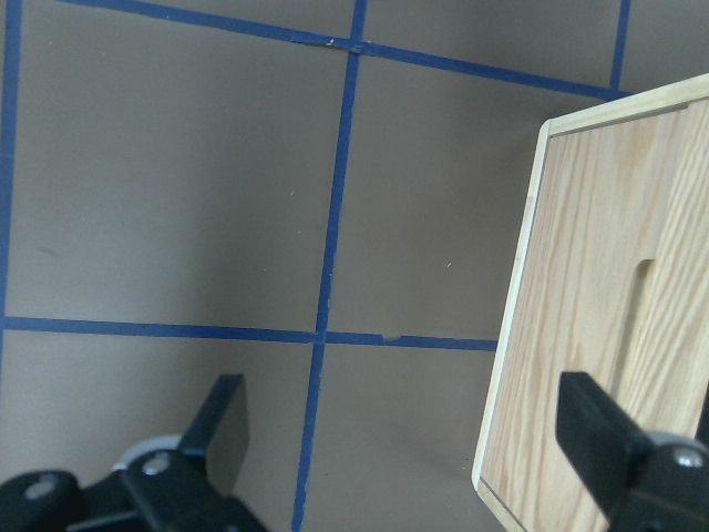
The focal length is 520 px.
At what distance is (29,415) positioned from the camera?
392 millimetres

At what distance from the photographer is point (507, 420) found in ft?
1.44

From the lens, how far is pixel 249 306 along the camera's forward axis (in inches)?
16.47

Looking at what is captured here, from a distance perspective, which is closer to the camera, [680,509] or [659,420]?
[680,509]

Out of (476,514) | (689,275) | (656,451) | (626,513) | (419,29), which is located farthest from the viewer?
(476,514)

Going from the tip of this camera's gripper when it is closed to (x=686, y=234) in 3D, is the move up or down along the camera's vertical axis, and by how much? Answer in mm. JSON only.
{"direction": "up", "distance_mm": 55}

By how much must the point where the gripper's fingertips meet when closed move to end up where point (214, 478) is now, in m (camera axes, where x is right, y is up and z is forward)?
(-0.044, -0.007, -0.048)

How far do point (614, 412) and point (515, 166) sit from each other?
362 millimetres

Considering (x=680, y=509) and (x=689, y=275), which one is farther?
(x=689, y=275)

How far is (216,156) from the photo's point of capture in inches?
15.73

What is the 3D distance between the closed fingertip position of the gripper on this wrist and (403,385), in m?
0.30

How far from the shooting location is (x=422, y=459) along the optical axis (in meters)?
0.47

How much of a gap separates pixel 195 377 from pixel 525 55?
0.39 meters

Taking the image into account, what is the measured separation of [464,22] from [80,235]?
0.35m

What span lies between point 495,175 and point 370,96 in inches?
5.04

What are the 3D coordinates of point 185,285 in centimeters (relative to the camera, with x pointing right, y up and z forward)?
(-13.9, -1.7, 40.6)

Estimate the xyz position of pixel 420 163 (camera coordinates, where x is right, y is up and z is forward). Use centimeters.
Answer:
(4.8, 8.5, 43.5)

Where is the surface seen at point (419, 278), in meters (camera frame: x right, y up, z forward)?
(0.048, -0.013, 0.447)

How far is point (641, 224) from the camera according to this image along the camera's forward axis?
322mm

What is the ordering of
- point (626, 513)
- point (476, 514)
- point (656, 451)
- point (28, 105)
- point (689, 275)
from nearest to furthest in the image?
point (626, 513), point (656, 451), point (689, 275), point (28, 105), point (476, 514)

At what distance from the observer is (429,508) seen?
1.563 feet

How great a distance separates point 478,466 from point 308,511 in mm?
157

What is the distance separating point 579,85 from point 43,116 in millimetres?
434

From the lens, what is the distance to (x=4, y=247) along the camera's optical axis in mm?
375

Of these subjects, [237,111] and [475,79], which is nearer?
[237,111]

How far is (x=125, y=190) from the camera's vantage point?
38.8 centimetres

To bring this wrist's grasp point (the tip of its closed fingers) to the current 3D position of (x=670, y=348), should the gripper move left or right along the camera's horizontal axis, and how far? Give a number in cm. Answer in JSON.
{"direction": "right", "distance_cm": 15.6}
